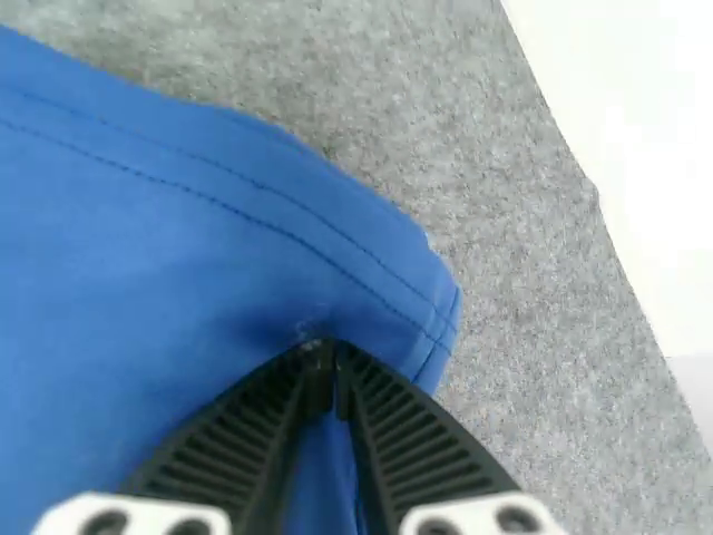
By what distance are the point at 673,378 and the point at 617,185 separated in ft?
0.357

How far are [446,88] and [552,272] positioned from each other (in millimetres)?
107

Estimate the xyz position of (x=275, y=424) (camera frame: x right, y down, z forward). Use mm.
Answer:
(-18, 31, 101)

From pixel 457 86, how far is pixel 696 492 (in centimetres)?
24.4

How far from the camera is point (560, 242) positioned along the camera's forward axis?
26.2 centimetres

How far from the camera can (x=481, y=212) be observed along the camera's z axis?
0.802ft

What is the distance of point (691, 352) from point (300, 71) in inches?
9.52

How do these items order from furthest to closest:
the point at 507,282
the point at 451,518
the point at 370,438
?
the point at 507,282, the point at 370,438, the point at 451,518

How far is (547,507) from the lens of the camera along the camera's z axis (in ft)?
0.723

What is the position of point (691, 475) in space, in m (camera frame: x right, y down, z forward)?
(0.169, 0.108, 0.261)

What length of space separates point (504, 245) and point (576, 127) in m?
0.089

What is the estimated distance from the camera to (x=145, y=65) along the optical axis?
190 mm

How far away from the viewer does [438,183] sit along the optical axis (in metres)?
0.237

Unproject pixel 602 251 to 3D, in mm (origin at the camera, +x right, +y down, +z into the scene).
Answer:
(127, -9, 274)

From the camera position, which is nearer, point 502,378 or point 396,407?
point 396,407

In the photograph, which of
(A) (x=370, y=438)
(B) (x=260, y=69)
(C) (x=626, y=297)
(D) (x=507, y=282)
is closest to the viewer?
(A) (x=370, y=438)

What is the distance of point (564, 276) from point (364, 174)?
0.118 metres

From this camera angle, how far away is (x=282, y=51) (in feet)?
0.713

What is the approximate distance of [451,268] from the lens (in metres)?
0.230

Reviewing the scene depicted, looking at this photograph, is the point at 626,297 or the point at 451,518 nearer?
the point at 451,518

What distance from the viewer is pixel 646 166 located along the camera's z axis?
10.07 inches

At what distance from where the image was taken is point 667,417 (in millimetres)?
264

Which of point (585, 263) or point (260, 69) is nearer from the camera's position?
point (260, 69)
